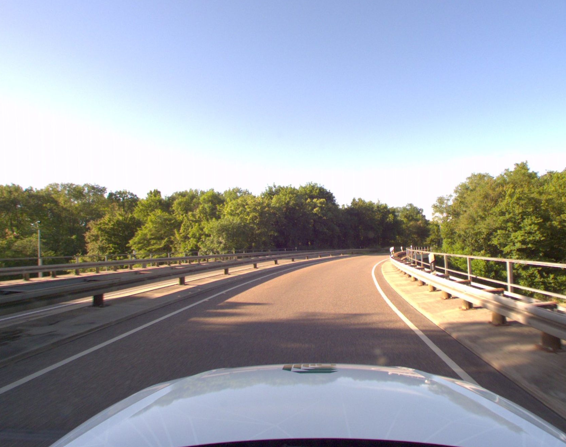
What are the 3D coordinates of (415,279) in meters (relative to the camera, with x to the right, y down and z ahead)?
(4.95, 2.08, 11.81)

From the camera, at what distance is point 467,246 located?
41.5 meters

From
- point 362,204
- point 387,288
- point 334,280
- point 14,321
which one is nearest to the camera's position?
point 14,321

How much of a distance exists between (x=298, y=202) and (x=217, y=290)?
142 ft

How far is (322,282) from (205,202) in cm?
5156

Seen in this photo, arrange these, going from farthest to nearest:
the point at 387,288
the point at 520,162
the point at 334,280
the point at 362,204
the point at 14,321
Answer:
the point at 362,204
the point at 520,162
the point at 334,280
the point at 387,288
the point at 14,321

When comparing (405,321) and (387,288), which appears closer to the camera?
(405,321)

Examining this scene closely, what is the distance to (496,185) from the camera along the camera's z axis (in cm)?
4902

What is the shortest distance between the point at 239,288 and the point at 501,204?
44456 mm

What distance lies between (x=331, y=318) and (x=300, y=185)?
200 feet

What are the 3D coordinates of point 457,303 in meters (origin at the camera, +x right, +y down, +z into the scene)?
(4.08, 1.83, 7.29)

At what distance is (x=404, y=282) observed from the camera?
1178 cm

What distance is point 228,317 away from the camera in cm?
675

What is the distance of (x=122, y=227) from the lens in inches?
2294

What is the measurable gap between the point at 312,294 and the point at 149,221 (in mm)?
47262

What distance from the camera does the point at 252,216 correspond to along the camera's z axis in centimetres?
4394

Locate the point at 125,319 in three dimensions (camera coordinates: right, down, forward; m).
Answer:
(-3.07, 1.86, 6.57)

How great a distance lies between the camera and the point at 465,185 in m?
46.4

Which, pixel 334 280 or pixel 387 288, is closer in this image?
pixel 387 288

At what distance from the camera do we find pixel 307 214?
53757mm

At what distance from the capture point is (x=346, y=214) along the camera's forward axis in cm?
7018

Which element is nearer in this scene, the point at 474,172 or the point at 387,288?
the point at 387,288

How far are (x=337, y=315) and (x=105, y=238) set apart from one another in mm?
58694
